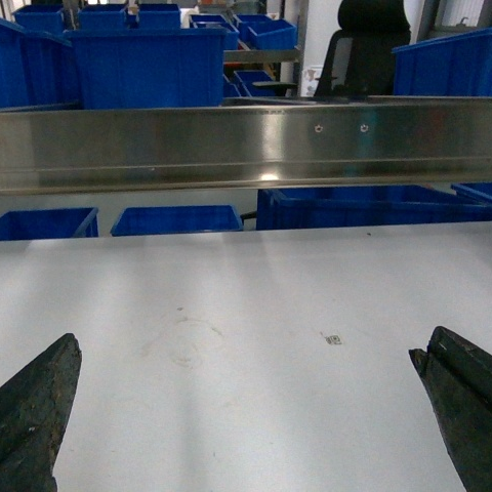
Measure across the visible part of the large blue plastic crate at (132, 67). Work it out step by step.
Actual span: about 31.6 cm
Opposite edges: (78, 69), (222, 66)
Span in the image = sqrt((222 - 78)^2 + (69 - 66)^2) = 144 px
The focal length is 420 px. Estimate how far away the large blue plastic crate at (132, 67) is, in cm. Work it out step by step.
Depth = focal length * actual span / span in the image = 420 * 31.6 / 144 = 92.2 cm
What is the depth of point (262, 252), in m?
0.560
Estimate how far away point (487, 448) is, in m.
0.082
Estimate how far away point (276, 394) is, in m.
0.348
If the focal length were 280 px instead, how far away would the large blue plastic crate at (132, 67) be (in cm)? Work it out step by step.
Depth = focal length * actual span / span in the image = 280 * 31.6 / 144 = 61.4 cm
